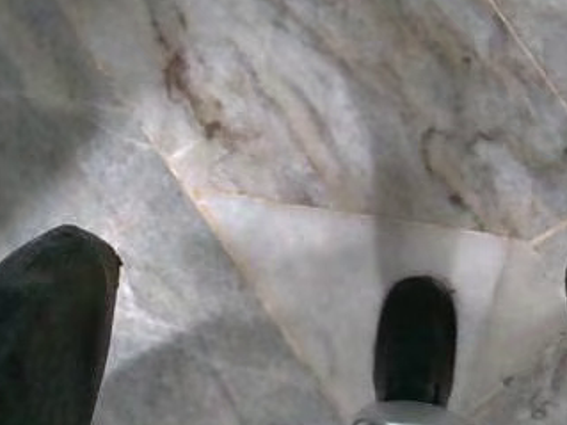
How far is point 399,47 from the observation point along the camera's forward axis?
0.63 metres

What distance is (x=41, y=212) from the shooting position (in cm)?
68.0

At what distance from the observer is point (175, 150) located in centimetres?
66.1

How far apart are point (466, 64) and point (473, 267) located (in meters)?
0.18

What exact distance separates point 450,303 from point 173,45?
0.34 metres

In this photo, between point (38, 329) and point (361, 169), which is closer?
point (38, 329)

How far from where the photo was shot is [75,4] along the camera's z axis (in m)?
0.67

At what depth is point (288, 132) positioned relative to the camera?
64.7cm

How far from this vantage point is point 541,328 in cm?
62.3

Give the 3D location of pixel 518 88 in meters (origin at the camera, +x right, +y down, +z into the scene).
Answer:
(0.205, -0.108, 0.620)

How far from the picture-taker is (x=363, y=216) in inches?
25.21

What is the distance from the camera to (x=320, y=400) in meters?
0.65

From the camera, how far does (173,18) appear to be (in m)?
0.66

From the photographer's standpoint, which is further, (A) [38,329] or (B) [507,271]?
(B) [507,271]

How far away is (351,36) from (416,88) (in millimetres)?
74

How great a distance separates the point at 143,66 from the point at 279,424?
351mm

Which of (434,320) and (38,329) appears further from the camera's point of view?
(434,320)

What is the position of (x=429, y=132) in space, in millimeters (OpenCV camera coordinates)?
(130, -70, 631)

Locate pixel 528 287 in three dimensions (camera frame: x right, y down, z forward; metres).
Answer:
(0.218, 0.067, 0.624)

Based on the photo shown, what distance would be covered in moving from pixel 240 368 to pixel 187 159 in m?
0.20

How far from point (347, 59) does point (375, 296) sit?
212mm
